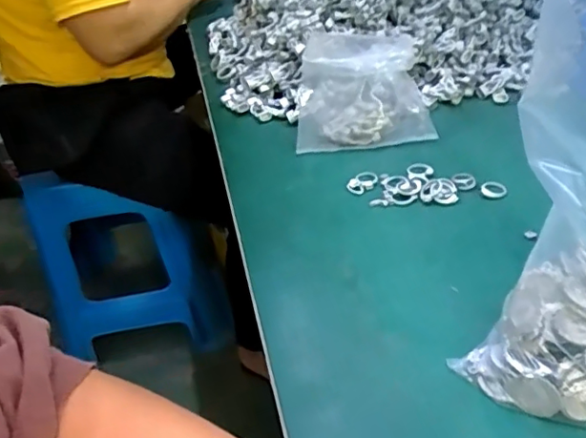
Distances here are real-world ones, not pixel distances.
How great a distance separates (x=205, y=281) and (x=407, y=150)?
2.314ft

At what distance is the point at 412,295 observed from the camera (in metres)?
0.425

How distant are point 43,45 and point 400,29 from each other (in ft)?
1.900

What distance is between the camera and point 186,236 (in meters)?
1.103

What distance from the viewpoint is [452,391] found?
0.357m

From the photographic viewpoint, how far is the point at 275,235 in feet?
1.628

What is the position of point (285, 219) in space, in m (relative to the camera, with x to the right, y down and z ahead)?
(-0.007, 0.000, 0.516)

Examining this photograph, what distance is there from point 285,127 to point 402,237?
8.93 inches

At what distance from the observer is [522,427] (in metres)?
0.334

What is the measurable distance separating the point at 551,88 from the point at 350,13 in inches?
9.98

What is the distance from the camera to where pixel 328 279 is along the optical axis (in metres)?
0.444

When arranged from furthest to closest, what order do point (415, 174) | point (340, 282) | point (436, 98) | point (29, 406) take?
point (436, 98) → point (415, 174) → point (340, 282) → point (29, 406)

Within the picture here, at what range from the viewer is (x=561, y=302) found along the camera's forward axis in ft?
1.138

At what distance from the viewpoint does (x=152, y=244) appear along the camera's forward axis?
159.8 centimetres

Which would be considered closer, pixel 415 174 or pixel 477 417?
pixel 477 417

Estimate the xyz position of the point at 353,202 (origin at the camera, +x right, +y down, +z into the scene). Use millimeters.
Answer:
(56, -15, 522)

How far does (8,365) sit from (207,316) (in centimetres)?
97.5

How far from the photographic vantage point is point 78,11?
0.791 metres

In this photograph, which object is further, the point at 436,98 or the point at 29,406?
the point at 436,98

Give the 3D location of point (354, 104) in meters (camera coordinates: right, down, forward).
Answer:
(0.069, -0.129, 0.629)

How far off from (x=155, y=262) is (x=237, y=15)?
93.9cm

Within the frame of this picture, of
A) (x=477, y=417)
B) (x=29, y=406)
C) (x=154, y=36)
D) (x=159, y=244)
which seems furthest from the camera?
(x=159, y=244)
